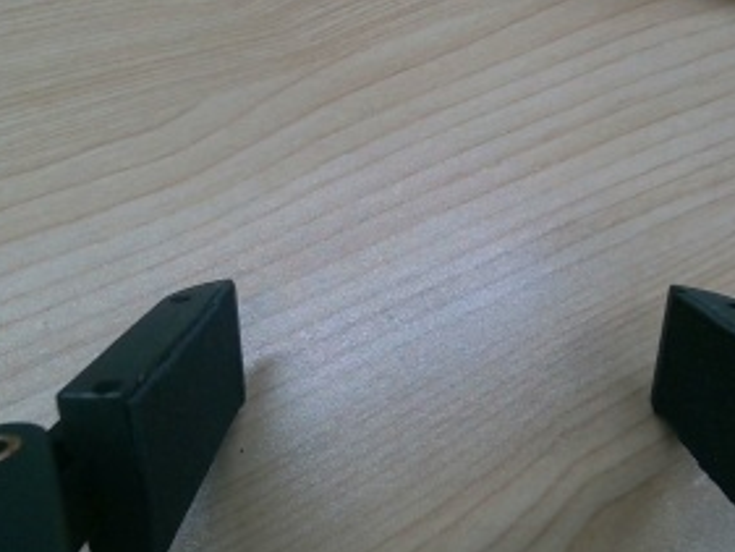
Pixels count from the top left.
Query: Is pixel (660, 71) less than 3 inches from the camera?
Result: nope
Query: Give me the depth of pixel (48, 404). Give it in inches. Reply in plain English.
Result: Close to 4.4 inches.
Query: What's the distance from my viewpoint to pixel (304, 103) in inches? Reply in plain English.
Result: Close to 5.8 inches.
